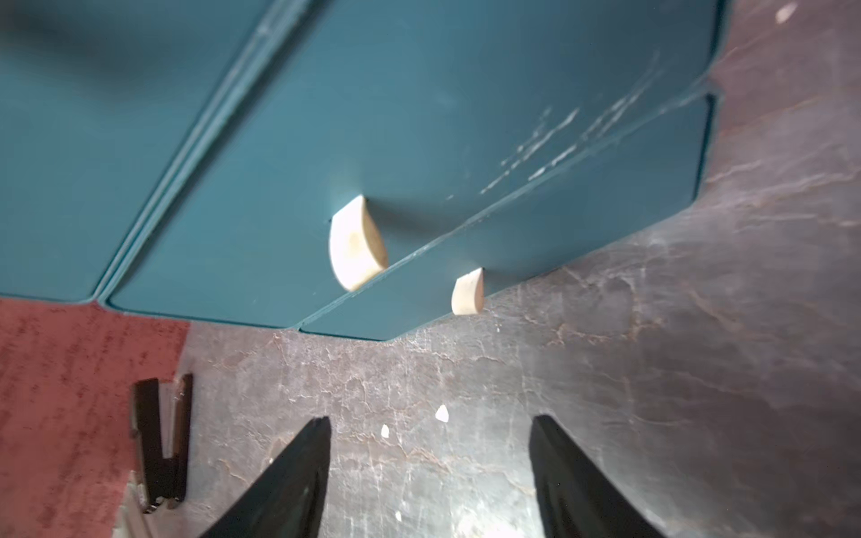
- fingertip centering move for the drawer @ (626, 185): right 7.0 centimetres; up 6.3 centimetres
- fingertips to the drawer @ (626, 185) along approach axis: 4.4 centimetres
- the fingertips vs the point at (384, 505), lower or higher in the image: higher
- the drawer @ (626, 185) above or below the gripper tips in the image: above
